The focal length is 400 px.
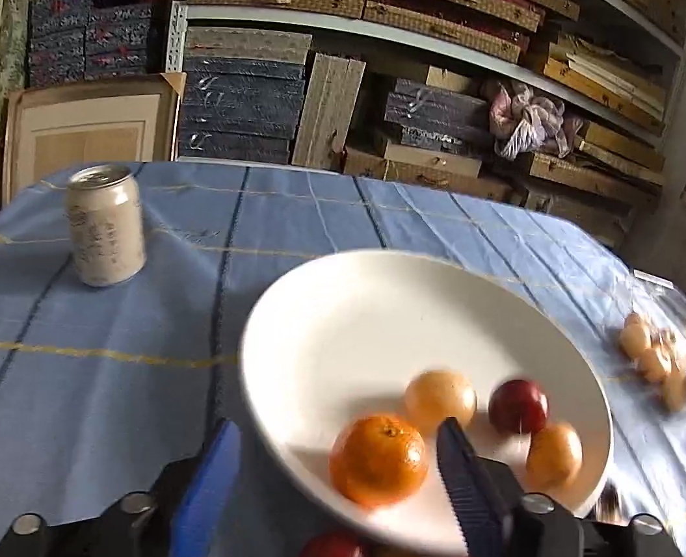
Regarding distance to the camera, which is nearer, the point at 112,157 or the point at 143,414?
the point at 143,414

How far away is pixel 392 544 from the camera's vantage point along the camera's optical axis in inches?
5.70

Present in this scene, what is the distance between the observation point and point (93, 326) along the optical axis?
0.838 feet

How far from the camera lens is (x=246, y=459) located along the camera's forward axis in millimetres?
197

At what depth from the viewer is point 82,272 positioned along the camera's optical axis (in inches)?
11.03

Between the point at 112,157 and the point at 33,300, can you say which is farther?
the point at 112,157

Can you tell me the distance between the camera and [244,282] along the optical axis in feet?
1.09

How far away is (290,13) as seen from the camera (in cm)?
100.8

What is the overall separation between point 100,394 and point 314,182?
0.44 m

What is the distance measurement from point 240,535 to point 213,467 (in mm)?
104

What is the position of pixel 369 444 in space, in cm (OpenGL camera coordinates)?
(1.2, -7.3, -16.7)

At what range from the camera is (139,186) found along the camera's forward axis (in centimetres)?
47.6

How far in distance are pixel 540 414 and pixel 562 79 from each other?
133.0 centimetres

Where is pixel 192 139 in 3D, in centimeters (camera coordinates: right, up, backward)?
(-49.3, 47.1, -120.5)

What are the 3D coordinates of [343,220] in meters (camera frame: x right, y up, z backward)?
(0.001, 0.071, -0.479)

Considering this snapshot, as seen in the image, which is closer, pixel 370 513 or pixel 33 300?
pixel 370 513

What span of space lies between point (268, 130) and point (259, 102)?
3.97 inches

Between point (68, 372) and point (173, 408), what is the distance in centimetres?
8.3

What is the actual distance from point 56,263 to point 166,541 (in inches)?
13.79

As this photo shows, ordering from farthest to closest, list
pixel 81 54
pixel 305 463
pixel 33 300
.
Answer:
1. pixel 81 54
2. pixel 33 300
3. pixel 305 463

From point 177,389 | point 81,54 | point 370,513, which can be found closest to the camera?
point 370,513

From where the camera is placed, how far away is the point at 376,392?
25.0cm

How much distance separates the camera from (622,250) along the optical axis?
1497 millimetres
